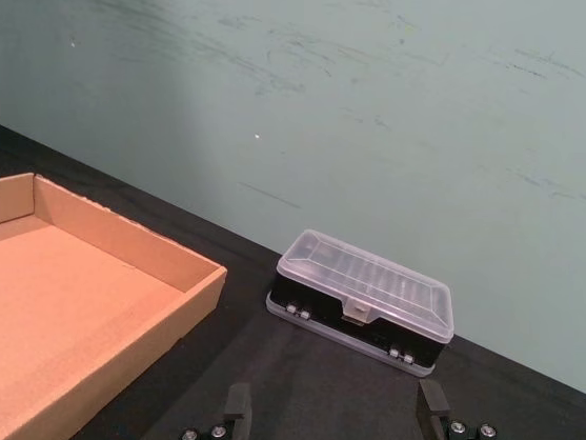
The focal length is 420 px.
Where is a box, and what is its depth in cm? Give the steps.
Position in the image: (359, 299)
Edge pixels: (277, 266), (450, 338)
Size in the image = √((450 - 277)² + (338 - 266)²) = 187 px
True size ≈ 15.1 cm
Distance from the camera = focal length · true size / size in the image = 420 · 15.1 / 187 = 33.9 cm
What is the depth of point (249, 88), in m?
0.68
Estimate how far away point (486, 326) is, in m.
0.69
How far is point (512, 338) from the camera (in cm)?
67.7
